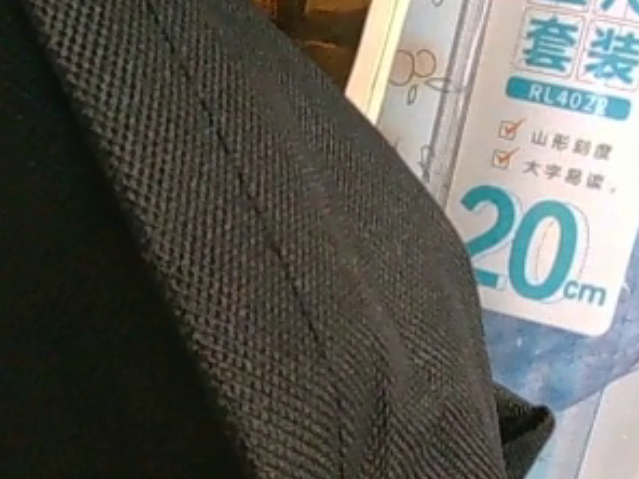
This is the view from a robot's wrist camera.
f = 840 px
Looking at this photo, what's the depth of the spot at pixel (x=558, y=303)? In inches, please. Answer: Roughly 8.5 inches
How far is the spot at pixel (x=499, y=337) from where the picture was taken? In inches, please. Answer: Roughly 8.8 inches
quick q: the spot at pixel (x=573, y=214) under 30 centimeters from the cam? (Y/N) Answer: Y
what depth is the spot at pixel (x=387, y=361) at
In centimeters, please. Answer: Roughly 9.4 centimeters
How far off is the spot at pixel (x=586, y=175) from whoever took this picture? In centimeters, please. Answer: Roughly 20.9 centimeters
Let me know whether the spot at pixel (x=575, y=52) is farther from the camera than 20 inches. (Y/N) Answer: N
